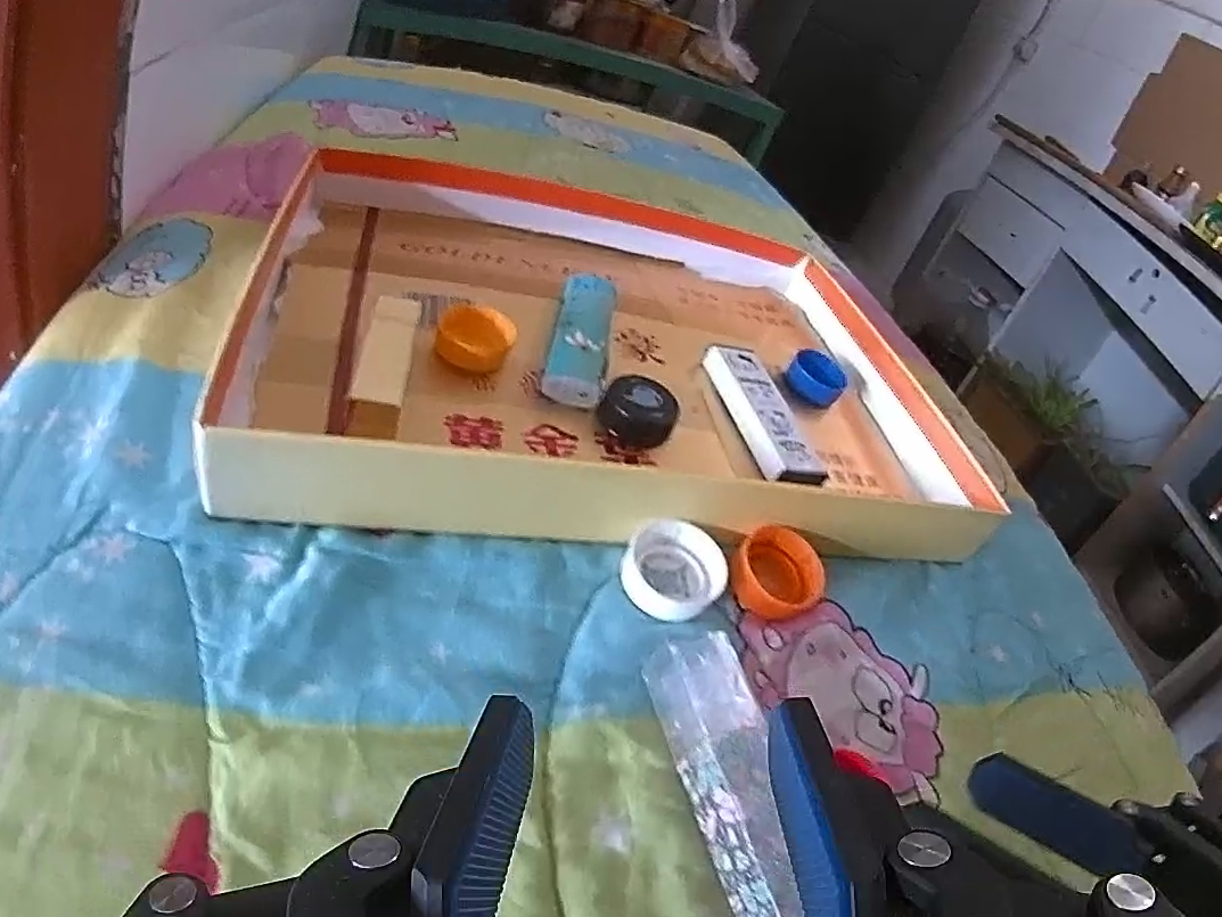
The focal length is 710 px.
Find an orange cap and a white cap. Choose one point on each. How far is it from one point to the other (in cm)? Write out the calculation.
Orange cap: at (779, 576), depth ≈ 23.6 cm
White cap: at (671, 571), depth ≈ 21.7 cm
Offset in the image plane ≈ 3.7 cm
Depth offset = 23.6 - 21.7 = 1.9 cm
Straight-line distance = sqrt(offset in the image plane^2 + depth offset^2) = sqrt(3.7^2 + 1.9^2) = 4.2 cm
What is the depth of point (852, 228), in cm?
242.0
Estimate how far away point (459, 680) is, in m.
0.17
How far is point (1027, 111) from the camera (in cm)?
182.2
